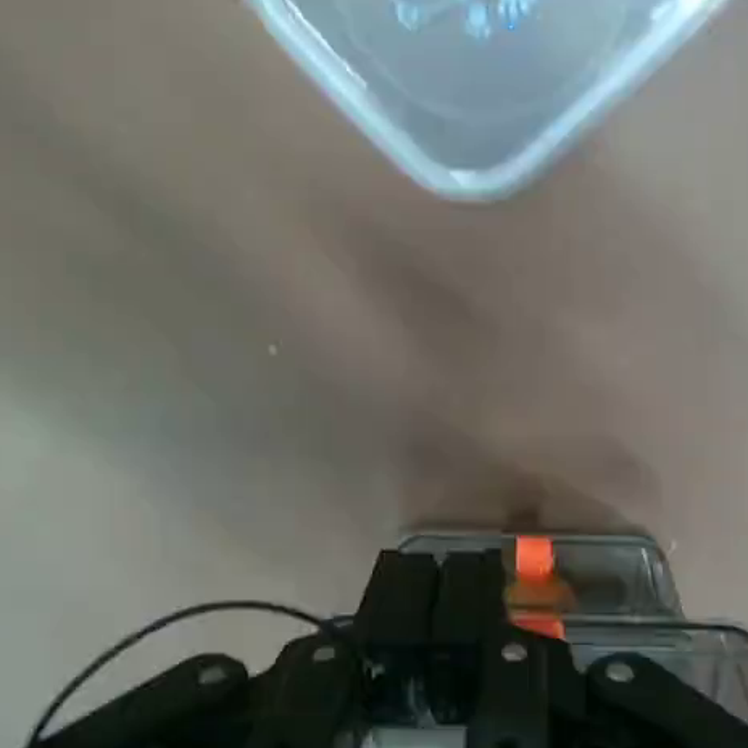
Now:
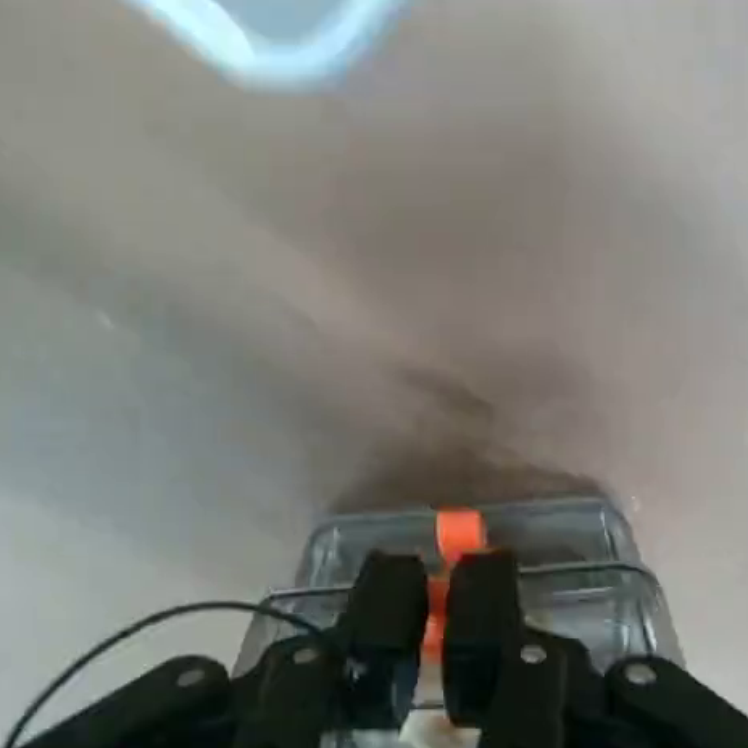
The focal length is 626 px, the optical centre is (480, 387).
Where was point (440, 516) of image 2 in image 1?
[519, 541]
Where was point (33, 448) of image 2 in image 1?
[182, 449]
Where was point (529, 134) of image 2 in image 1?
[632, 256]
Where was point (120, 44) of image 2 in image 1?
[339, 162]
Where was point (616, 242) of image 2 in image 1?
[686, 340]
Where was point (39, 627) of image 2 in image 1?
[141, 601]
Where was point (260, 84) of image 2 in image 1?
[437, 200]
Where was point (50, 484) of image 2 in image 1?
[188, 480]
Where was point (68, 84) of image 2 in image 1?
[293, 185]
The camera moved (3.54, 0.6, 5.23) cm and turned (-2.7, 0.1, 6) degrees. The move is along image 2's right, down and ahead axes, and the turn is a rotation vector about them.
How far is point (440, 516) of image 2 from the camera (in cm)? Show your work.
Match in image 1: (519, 541)
Lens distortion: small
Without the rotation = (519, 541) rotated by (2.7, -0.1, -6) degrees = (532, 505)
Parallax in x = 532 - 440 = 92 px
Pixels from centre = 532 - 480 = 52 px
Depth = (focal length × move right - pixels from centre × move ahead) / parallax = (626 × 3.54 - 52 × 5.23) / 92 = (2216.04 - 271.96) / 92 = 1944.08 / 92 = 21.1 cm
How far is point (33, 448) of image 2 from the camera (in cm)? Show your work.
Match in image 1: (182, 449)
Lens distortion: small
Without the rotation = (182, 449) rotated by (2.7, -0.1, -6) degrees = (189, 450)
Parallax in x = 189 - 33 = 156 px
Pixels from centre = 189 - 480 = -291 px
Depth = (focal length × move right - pixels from centre × move ahead) / parallax = (626 × 3.54 - (-291) × 5.23) / 156 = (2216.04 - (-1521.93)) / 156 = 3737.97 / 156 = 24.0 cm
